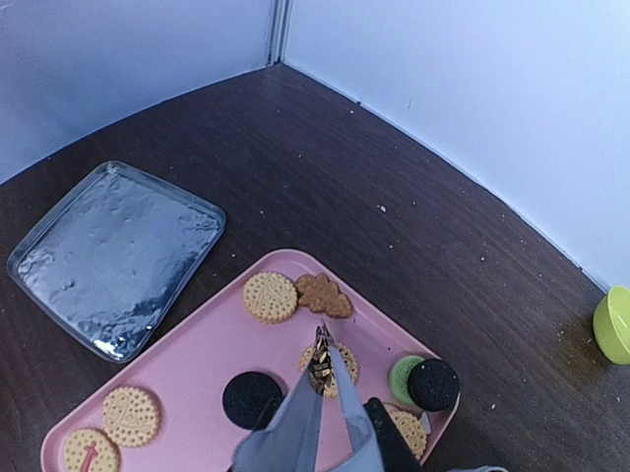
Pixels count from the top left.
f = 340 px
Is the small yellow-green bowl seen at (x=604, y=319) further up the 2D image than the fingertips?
Yes.

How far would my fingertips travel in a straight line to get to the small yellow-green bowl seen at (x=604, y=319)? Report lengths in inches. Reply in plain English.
The distance from the fingertips to the small yellow-green bowl seen at (x=604, y=319) is 16.2 inches.

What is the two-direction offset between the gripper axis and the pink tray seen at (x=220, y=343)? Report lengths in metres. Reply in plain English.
To center the pink tray seen at (x=220, y=343) on the tool axis, the gripper moves 0.083 metres to the left and 0.097 metres down.

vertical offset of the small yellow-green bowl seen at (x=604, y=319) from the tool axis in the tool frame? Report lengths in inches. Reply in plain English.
The TCP, moving up or down in the tool frame to center on the small yellow-green bowl seen at (x=604, y=319), needs to go 5.1 inches down.

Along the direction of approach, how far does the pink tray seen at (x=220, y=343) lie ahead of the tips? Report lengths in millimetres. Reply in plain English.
Ignoring sideways offset, the pink tray seen at (x=220, y=343) is ahead of the fingertips along the approach axis by 134 millimetres.

